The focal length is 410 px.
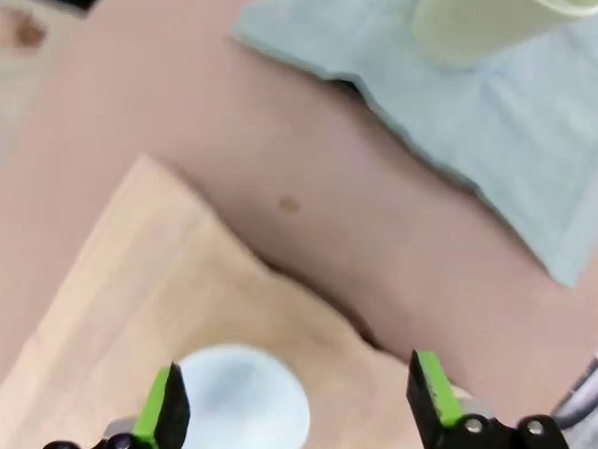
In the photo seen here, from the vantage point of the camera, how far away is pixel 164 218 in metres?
0.29

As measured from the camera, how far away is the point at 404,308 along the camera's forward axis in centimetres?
33.2

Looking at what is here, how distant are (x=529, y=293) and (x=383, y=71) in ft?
0.77

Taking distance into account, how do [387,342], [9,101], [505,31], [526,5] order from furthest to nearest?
1. [9,101]
2. [387,342]
3. [505,31]
4. [526,5]

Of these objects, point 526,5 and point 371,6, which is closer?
point 526,5

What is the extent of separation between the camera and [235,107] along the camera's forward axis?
1.015 ft

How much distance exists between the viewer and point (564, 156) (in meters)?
0.32

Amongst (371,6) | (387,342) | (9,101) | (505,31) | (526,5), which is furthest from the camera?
(9,101)

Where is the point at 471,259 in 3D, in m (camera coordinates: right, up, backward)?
(0.147, -0.029, -0.330)

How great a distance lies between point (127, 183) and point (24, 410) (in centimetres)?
25.8

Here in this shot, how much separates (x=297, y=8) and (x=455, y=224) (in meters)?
0.21

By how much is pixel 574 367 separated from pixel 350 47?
1.260 ft

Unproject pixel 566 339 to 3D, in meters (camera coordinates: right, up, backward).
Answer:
(0.272, -0.113, -0.343)

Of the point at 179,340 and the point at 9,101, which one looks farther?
the point at 9,101

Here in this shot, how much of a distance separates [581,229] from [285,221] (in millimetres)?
282

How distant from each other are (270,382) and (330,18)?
27.6cm

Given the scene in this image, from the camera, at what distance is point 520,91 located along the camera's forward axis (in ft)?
1.02

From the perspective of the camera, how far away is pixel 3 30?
111.9 cm

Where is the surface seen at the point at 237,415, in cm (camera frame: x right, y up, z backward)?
(-4.5, -14.2, -28.0)

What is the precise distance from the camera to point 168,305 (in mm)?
314

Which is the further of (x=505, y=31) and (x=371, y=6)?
(x=371, y=6)

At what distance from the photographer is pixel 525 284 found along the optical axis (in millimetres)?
334

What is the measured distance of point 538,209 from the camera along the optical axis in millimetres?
315
